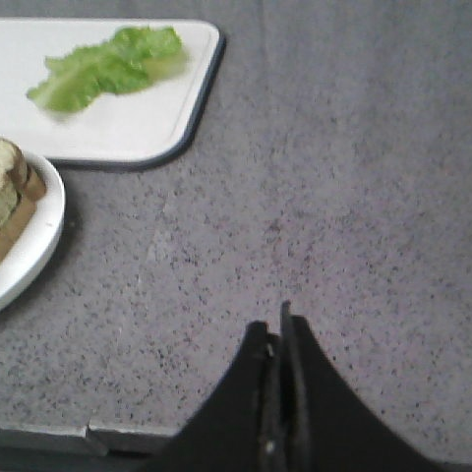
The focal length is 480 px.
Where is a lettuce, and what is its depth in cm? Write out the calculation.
Location: (125, 64)
Edges: (27, 93), (180, 42)
Apparent span = sqrt((180 - 27)^2 + (93 - 42)^2) = 161 px
Physical span: about 14.6 cm
Depth = focal length * physical span / apparent span = 480 * 14.6 / 161 = 43.5 cm
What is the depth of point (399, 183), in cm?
36.5
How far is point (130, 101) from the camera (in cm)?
44.2
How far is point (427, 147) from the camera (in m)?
0.389
